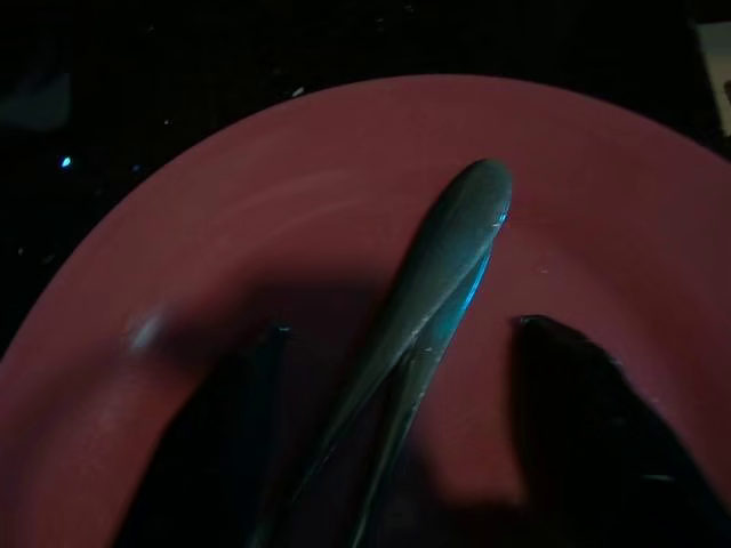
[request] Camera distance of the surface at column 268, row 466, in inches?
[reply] 3.8 in.
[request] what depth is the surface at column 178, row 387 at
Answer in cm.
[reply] 11.3 cm.
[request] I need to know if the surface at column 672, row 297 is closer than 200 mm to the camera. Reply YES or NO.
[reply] YES.
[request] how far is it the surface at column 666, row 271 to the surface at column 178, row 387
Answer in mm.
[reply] 117 mm.
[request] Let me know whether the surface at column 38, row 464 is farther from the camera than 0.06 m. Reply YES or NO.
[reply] YES.
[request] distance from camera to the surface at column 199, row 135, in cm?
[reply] 16.9 cm.
